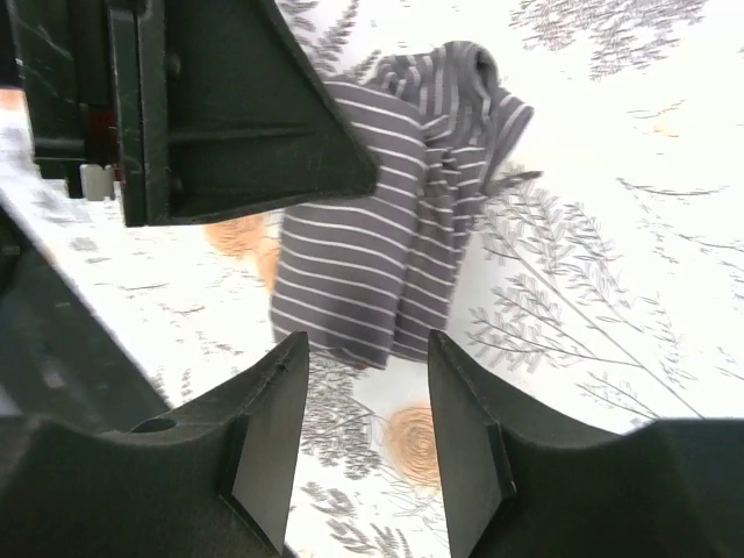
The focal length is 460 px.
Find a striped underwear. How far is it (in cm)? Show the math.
Position in the image: (367, 272)
Endpoints: (344, 360), (446, 44)
Size in pixels = sqrt((446 - 344)^2 + (360 - 44)^2) = 332 px
Physical size: about 12.5 cm
Distance from the camera = focal length * physical size / size in pixels = 460 * 12.5 / 332 = 17.3 cm
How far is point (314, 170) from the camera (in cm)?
14.8
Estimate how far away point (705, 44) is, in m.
0.153
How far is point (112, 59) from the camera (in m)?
0.096
